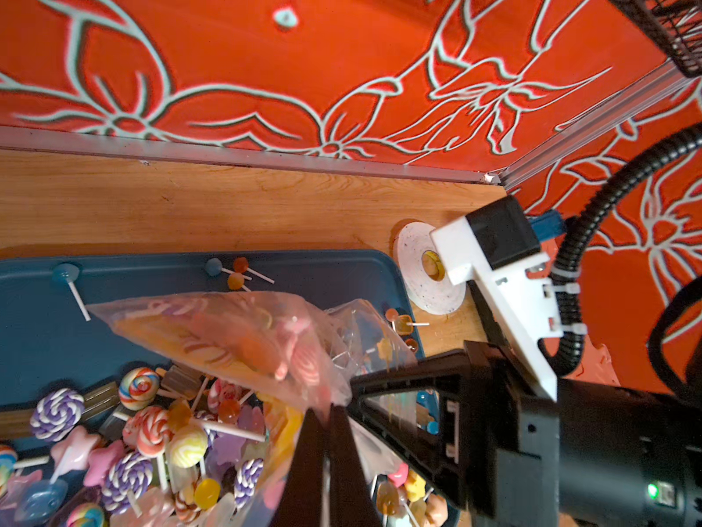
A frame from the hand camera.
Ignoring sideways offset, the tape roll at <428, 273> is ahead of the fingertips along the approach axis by 28.2 cm.
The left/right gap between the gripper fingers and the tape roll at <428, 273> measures 14.4 cm to the right.
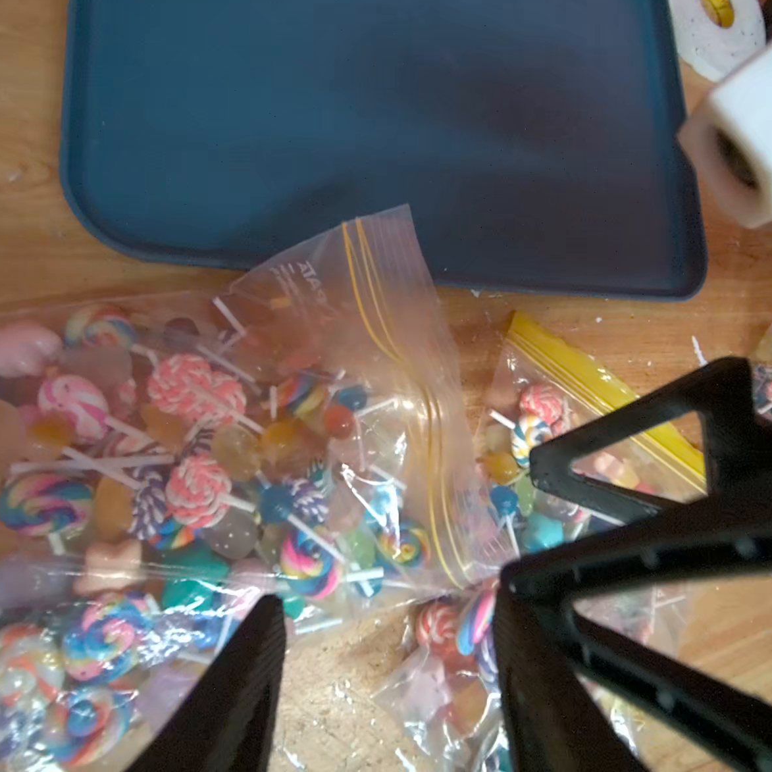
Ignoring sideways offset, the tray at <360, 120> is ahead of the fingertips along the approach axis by 20.9 cm.
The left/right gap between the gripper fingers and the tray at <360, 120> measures 1.2 cm to the left.
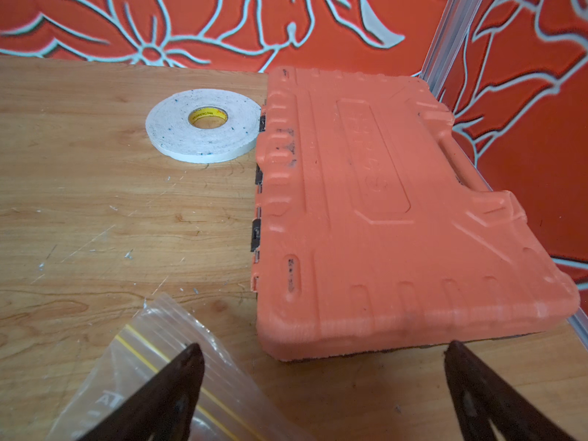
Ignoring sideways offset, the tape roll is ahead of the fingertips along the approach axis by 23.5 cm.
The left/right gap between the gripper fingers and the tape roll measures 14.2 cm to the left.
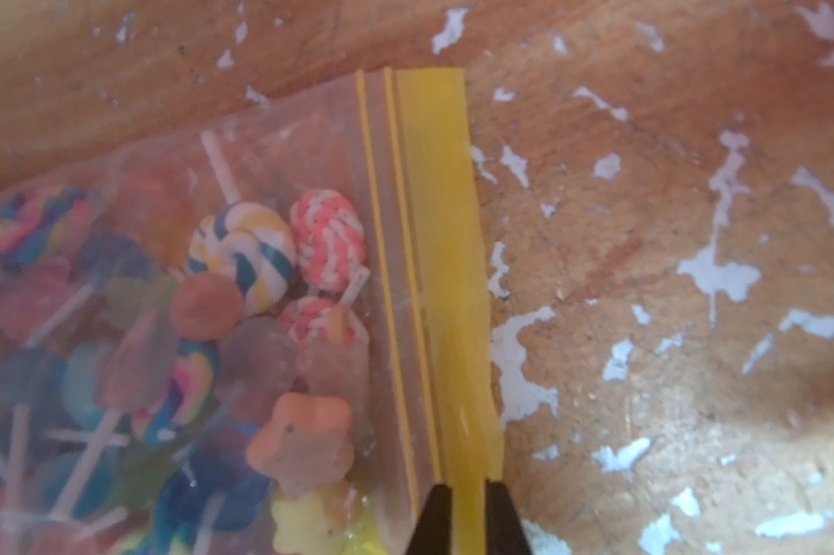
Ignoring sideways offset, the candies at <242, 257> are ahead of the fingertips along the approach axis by 3.1 cm.
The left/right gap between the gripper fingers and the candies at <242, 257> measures 5.3 cm to the left.
